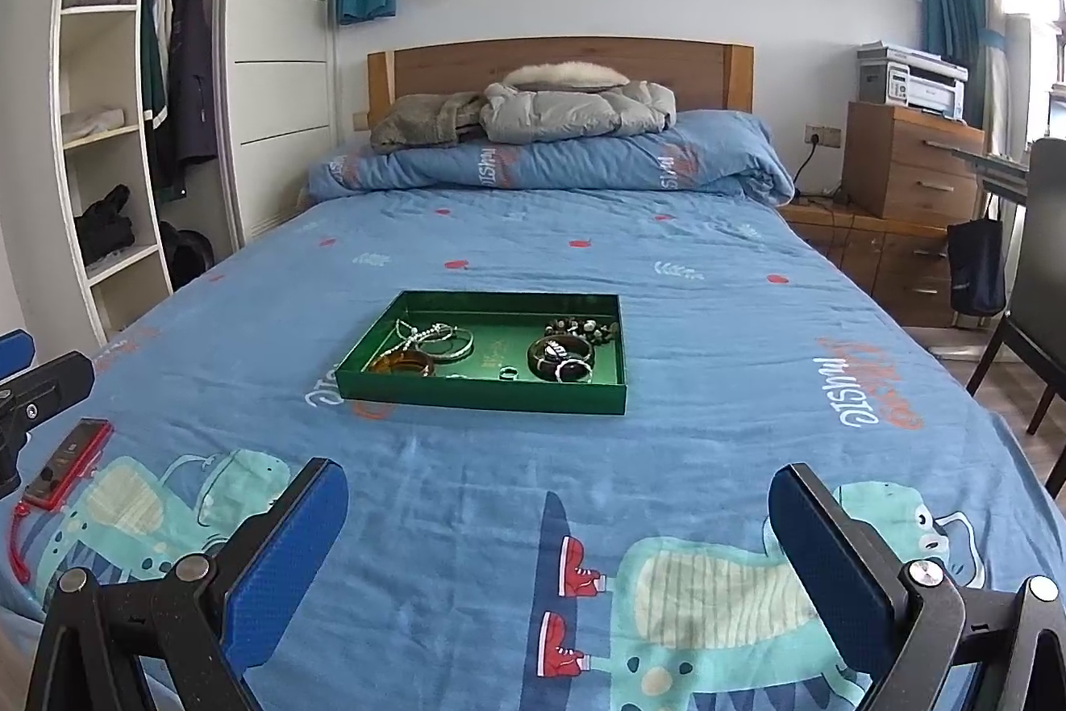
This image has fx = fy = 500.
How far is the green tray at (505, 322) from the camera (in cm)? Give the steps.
Actual size: about 31.2 cm
Opposite edges: (355, 346), (622, 355)
Size in the image = sqrt((622 - 355)^2 + (355 - 346)^2) = 267 px
Depth = focal length * actual size / size in the image = 500 * 31.2 / 267 = 58.4 cm
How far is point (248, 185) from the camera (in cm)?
146.4
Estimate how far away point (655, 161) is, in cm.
142.0
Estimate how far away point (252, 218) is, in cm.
150.5
